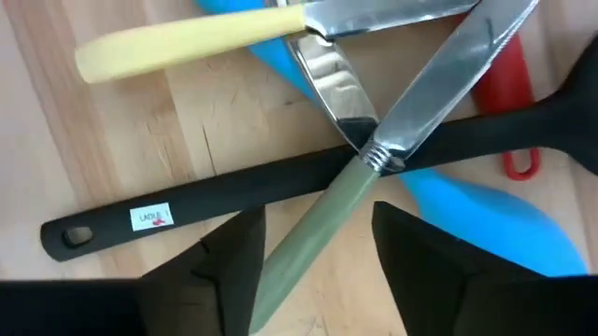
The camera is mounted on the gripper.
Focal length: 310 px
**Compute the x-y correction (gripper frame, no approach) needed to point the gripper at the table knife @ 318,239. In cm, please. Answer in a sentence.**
To center the table knife @ 318,239 on the tool axis, the gripper moves 0.2 centimeters to the left and 1.6 centimeters down.

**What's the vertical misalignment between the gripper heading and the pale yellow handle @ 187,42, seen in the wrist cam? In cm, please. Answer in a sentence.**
In gripper coordinates, the vertical delta from the gripper's pointing axis to the pale yellow handle @ 187,42 is 5.9 centimeters up.

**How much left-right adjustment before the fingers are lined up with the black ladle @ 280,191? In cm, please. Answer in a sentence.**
To be in line with the black ladle @ 280,191, the fingertips should slide 1.8 centimeters to the left.

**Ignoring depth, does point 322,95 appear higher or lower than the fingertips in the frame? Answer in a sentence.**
In the frame, point 322,95 appears higher than the fingertips.

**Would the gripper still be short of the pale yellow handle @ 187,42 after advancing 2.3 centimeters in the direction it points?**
Yes

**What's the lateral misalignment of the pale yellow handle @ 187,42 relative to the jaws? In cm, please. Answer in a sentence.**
Lining my fingers up with the pale yellow handle @ 187,42 takes a sideways move of 5.6 centimeters to the left.

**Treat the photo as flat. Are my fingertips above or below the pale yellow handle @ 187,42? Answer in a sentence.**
In the photo, the fingertips are below the pale yellow handle @ 187,42.

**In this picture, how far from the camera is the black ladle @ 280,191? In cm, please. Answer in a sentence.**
The black ladle @ 280,191 is at a depth of 14.9 centimeters.

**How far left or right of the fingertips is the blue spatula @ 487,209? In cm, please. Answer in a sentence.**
Taken left-right from the claw, the blue spatula @ 487,209 is located 7.9 centimeters to the right.

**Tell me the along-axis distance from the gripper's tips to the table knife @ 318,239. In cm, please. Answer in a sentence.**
In the pointing direction, the distance still to close between the jaws and the table knife @ 318,239 is 1.1 centimeters.

